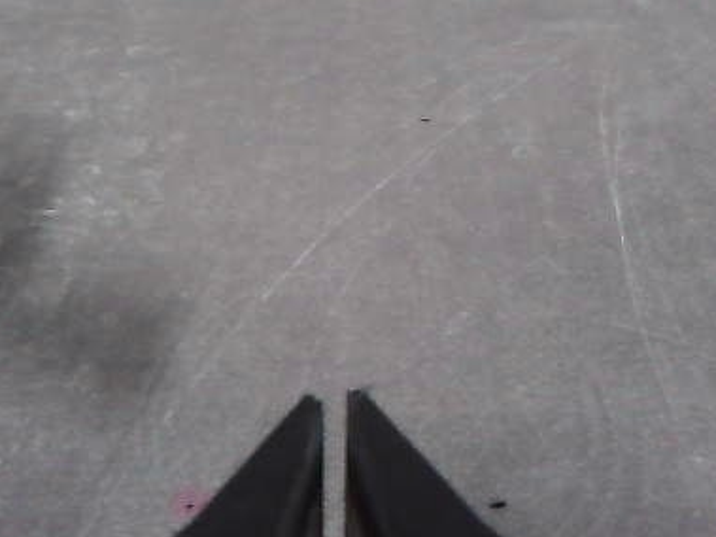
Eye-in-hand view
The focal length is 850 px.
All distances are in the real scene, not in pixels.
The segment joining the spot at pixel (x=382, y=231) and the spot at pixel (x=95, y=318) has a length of 12 cm.
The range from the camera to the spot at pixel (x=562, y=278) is 34 cm.
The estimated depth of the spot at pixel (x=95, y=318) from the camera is 31 cm.
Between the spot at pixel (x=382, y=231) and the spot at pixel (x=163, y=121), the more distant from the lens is the spot at pixel (x=163, y=121).
